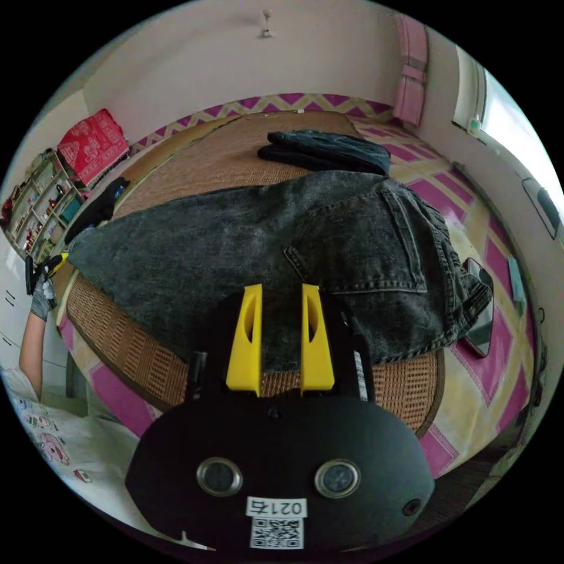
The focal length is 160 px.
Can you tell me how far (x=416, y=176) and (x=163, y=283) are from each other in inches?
31.76

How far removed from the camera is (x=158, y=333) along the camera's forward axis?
0.702ft

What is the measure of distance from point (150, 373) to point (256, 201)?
37.6cm

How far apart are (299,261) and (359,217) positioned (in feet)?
0.40

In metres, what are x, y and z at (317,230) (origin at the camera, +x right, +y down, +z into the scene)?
(0.053, -0.092, 0.259)

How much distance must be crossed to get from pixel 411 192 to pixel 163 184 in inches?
31.47

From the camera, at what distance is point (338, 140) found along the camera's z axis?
388mm

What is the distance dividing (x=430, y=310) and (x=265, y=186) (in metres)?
0.38

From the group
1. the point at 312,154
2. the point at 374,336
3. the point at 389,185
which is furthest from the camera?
the point at 312,154

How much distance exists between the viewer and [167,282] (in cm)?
25.2

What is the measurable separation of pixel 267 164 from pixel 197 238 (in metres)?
0.33

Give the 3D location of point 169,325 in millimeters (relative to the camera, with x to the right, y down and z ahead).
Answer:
(-179, 58, 217)

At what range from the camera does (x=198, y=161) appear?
0.53m

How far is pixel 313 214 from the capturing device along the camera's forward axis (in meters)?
0.28

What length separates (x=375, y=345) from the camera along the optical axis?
17.7 centimetres

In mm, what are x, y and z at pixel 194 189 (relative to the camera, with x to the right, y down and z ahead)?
(-265, -287, 399)

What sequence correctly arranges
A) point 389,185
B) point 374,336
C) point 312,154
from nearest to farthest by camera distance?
point 374,336 → point 389,185 → point 312,154

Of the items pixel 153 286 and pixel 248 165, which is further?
pixel 248 165

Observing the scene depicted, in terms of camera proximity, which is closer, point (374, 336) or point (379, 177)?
point (374, 336)

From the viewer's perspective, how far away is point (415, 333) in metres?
0.17

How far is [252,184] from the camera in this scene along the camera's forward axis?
0.37m

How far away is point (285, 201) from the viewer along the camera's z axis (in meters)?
0.29
